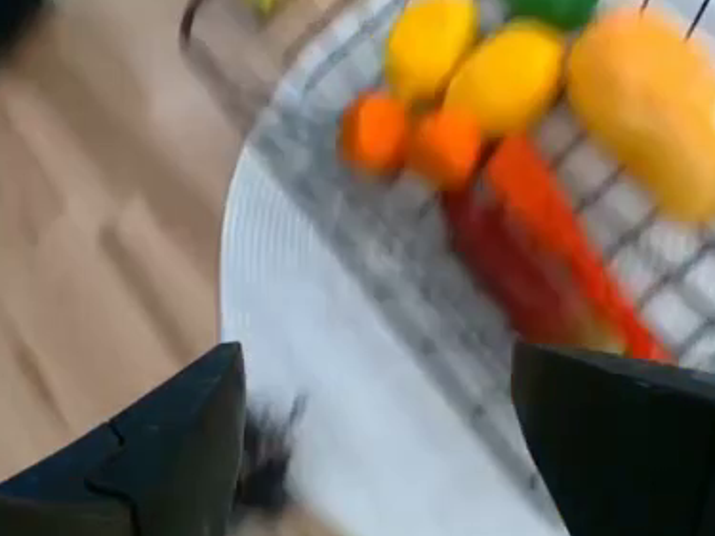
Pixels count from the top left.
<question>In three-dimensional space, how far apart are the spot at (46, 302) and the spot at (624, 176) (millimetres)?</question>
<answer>About 389mm</answer>
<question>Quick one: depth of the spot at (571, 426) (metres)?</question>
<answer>About 0.088m</answer>
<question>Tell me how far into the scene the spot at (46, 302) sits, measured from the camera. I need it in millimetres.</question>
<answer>About 437mm</answer>
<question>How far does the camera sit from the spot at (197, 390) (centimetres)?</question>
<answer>About 8.2cm</answer>
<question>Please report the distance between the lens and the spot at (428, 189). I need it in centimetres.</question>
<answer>About 36.7cm</answer>
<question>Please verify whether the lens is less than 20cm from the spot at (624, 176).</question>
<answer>Nope</answer>
